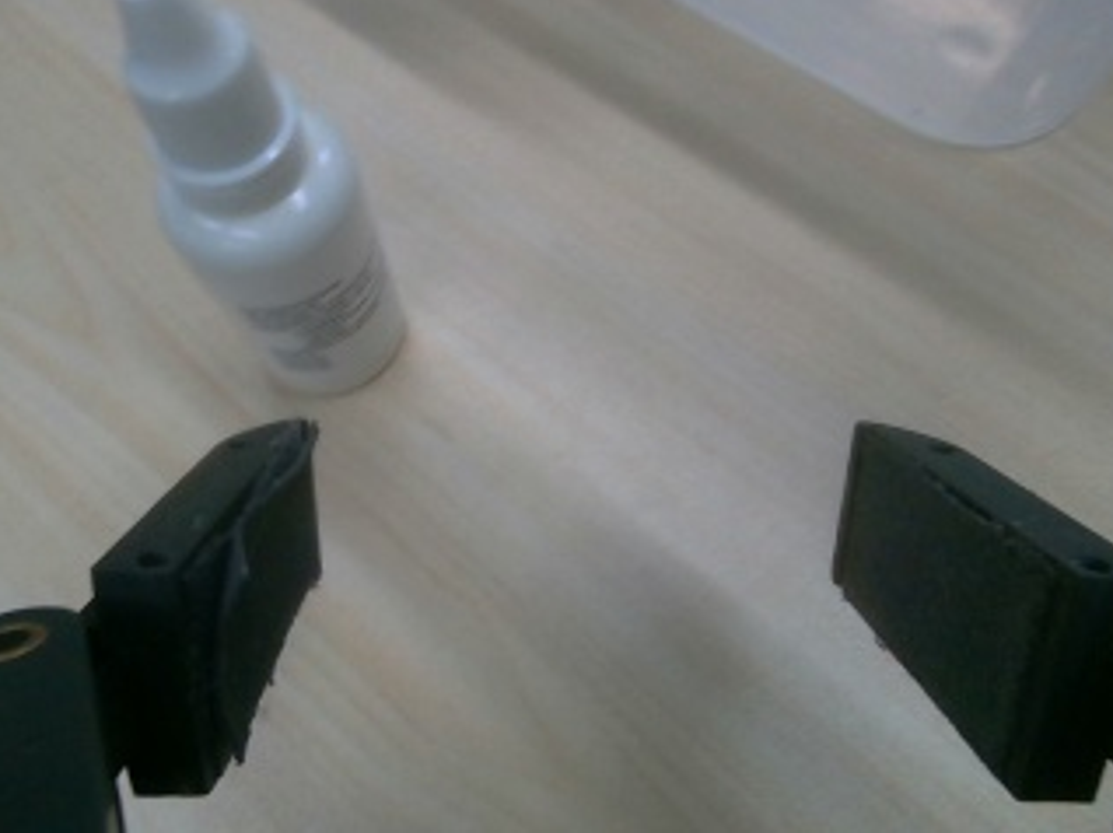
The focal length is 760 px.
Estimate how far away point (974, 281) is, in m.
0.156
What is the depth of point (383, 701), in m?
0.133
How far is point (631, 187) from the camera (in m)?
0.168
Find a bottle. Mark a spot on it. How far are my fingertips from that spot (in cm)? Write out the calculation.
Where the fingertips would meet: pixel (566, 457), depth ≈ 11.2 cm
Bottle: pixel (274, 204), depth ≈ 10.5 cm
Ahead = object depth - fingertip depth = 10.5 - 11.2 = -0.7 cm
Right of the fingertips ≈ -4.1 cm
Down from the fingertips ≈ -3.5 cm
Straight-line distance = √(ahead² + right² + down²) = √((-0.7)² + (-4.1)² + (-3.5)²) = 5.4 cm
